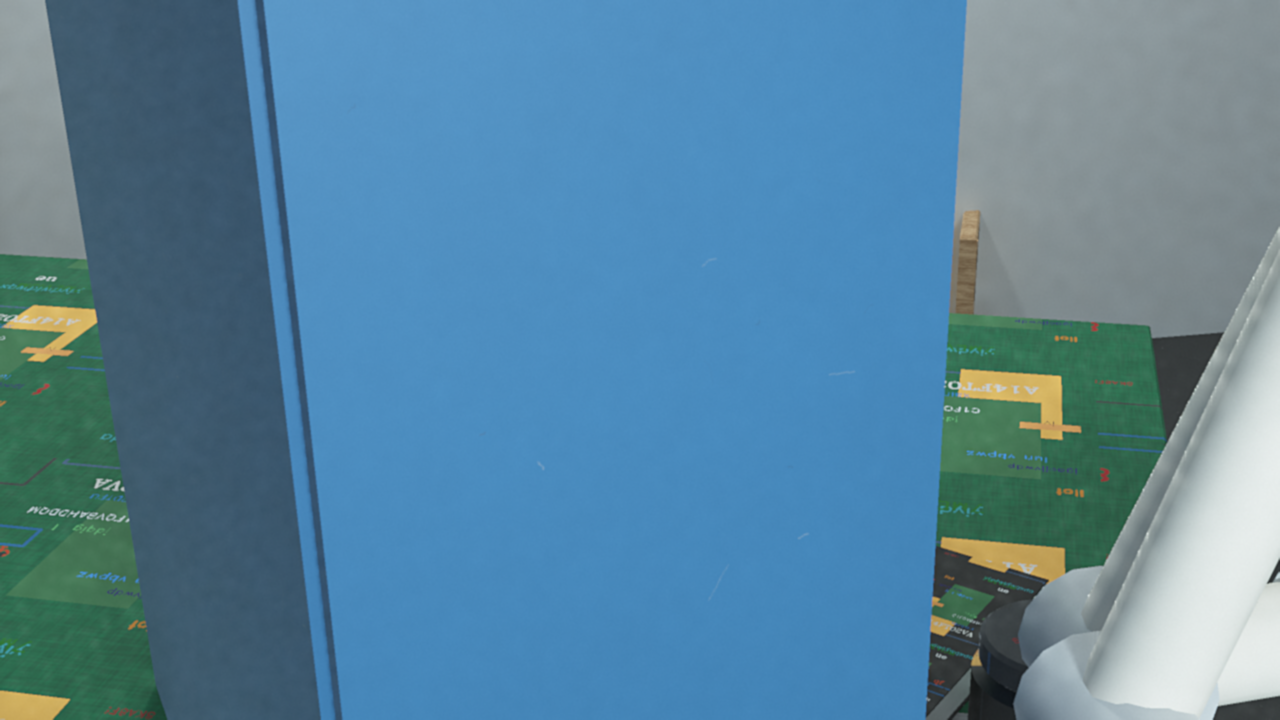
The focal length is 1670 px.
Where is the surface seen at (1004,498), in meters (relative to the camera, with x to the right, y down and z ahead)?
(0.227, 0.086, 1.042)

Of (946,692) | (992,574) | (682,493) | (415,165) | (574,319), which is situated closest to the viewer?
(415,165)

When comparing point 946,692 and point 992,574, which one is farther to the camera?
point 992,574

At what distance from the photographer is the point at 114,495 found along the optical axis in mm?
1070

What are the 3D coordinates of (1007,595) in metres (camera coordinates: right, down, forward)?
(0.197, 0.126, 0.899)

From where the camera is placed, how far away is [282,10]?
1.101 feet

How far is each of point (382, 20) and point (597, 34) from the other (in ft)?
0.160

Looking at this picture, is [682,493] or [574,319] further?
[682,493]

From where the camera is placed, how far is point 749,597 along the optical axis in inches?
17.42

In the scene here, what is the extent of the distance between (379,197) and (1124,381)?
933mm

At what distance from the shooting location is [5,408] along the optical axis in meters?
1.194

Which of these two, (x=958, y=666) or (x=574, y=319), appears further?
(x=958, y=666)

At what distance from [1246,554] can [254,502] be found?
0.331 m

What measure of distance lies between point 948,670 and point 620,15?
54.6cm

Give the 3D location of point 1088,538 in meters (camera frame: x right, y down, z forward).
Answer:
(0.267, 0.106, 0.995)

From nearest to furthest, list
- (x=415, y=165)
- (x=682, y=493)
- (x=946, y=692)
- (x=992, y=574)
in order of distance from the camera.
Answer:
(x=415, y=165), (x=682, y=493), (x=946, y=692), (x=992, y=574)

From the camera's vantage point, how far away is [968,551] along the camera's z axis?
3.227 ft

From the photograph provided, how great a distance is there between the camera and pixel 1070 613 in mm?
654

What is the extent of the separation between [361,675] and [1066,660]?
31.5cm

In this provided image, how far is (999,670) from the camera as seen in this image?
71.7cm

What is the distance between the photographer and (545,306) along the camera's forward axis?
0.385 m

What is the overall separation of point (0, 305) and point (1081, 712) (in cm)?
105.5

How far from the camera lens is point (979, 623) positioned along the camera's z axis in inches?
34.41
